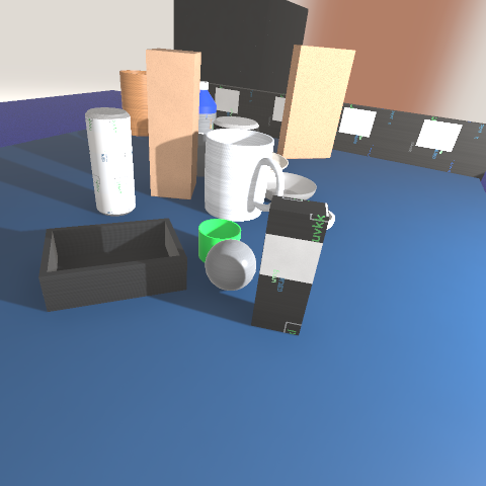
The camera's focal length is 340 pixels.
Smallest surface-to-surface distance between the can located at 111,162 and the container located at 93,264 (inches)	3.5 inches
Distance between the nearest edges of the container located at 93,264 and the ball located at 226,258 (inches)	0.7 inches
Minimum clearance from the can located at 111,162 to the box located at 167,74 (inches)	1.6 inches
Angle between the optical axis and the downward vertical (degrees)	59 degrees
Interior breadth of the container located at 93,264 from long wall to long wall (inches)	2.9 inches
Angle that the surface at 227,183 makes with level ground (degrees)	88 degrees
